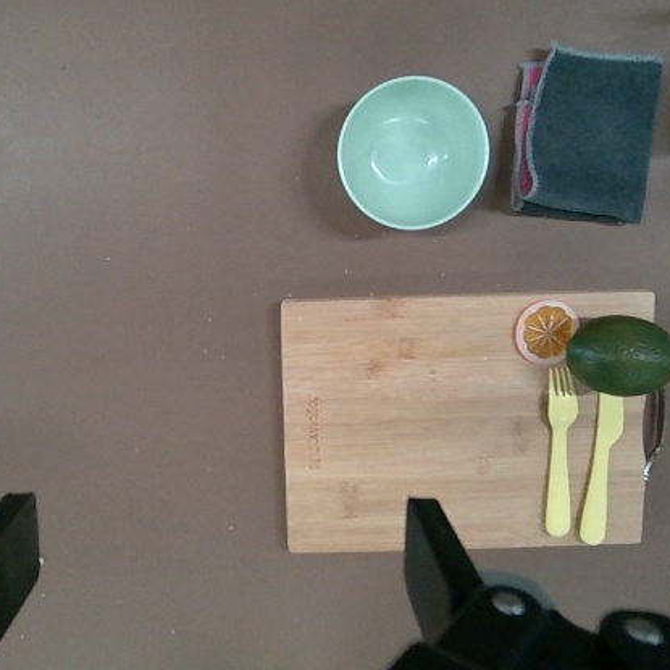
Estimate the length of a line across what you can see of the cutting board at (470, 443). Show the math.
Actual span: about 23.7 cm
Edges: (466, 296), (473, 548)
Span in the image = sqrt((473 - 466)^2 + (548 - 296)^2) = 252 px
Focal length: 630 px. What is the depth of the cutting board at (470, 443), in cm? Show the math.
Distance from the camera = focal length * actual span / span in the image = 630 * 23.7 / 252 = 59.2 cm
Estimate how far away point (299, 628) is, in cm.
60.6
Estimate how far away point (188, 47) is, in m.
0.538
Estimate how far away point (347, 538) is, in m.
0.578
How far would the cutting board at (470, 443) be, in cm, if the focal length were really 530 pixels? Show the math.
Distance from the camera = focal length * actual span / span in the image = 530 * 23.7 / 252 = 49.8 cm
